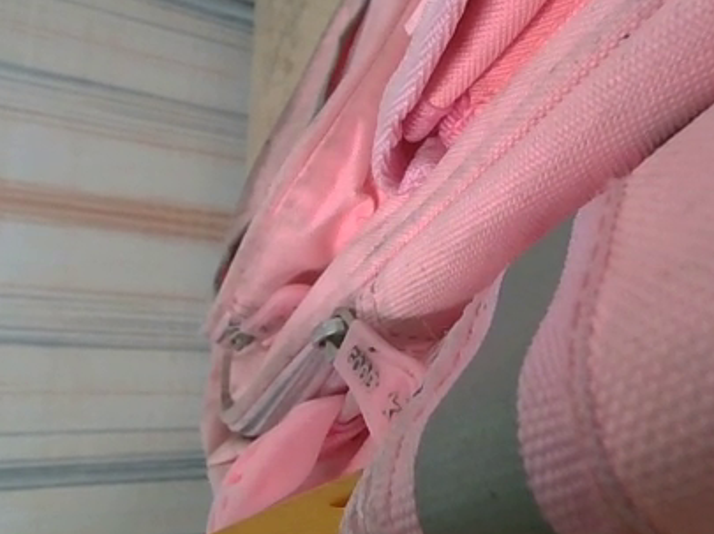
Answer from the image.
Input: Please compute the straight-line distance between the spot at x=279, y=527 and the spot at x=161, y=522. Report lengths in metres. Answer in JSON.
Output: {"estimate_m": 0.576}
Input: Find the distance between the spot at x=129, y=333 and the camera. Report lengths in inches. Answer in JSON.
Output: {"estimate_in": 24.3}
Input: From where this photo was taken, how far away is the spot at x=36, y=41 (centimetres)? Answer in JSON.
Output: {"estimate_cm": 60.1}
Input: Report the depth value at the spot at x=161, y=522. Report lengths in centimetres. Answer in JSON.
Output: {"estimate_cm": 59.8}
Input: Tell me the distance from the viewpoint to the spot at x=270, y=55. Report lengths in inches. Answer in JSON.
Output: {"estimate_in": 25.0}
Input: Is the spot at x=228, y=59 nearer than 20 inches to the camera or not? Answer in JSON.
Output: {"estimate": false}
